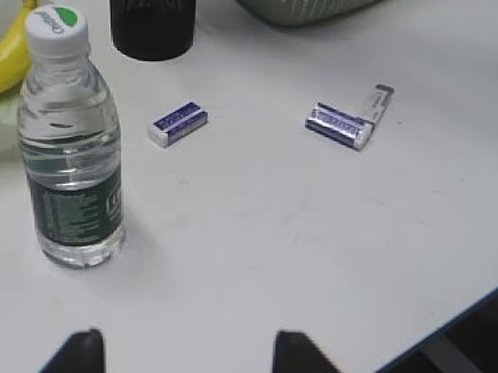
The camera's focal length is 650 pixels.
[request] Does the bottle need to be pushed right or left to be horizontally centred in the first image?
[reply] right
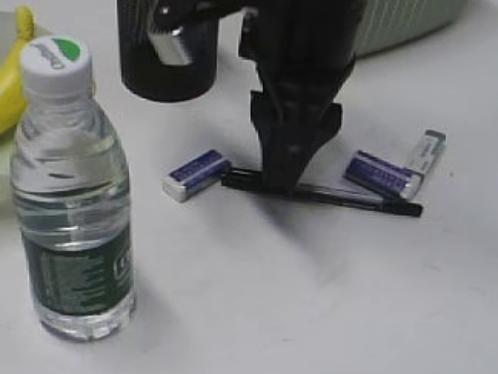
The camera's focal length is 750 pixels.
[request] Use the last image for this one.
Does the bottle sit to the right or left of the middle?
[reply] left
